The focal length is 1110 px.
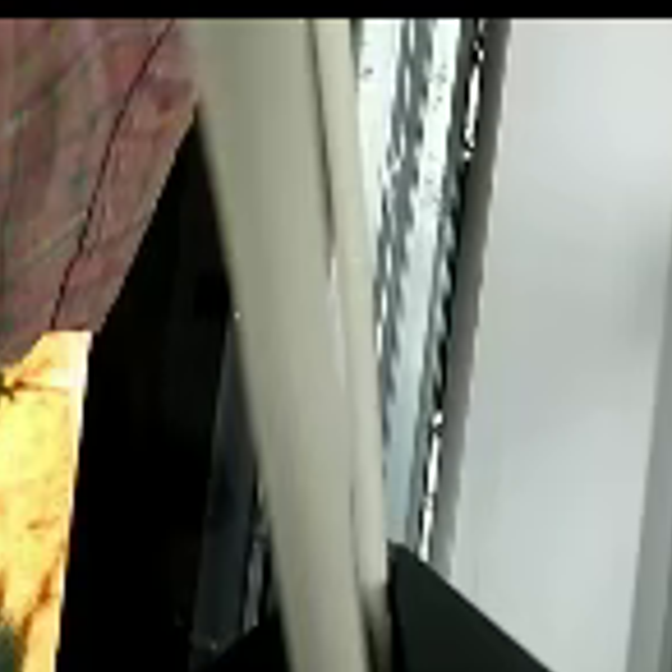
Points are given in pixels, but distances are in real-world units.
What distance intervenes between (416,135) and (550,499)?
107 millimetres

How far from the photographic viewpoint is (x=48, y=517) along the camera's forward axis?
27.0 cm

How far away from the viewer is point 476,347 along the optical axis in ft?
0.994

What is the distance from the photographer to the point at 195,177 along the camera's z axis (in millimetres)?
282

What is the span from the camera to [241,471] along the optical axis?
286 mm

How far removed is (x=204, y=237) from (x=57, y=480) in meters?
0.071

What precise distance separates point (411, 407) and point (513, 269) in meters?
0.048

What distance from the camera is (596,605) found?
0.315 m

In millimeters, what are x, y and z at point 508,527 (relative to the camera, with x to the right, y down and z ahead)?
(48, 54, 307)

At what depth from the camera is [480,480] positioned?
30.4 cm

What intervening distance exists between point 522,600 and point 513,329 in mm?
77

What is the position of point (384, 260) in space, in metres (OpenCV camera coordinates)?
(0.013, -0.020, 0.295)

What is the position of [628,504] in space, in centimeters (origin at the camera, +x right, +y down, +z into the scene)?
(8.5, 4.9, 31.8)

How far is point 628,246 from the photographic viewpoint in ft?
1.039

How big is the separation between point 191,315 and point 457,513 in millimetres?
91

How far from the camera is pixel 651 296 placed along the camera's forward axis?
320mm

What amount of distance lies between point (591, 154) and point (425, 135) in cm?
5.0

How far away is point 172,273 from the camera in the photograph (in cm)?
28.2
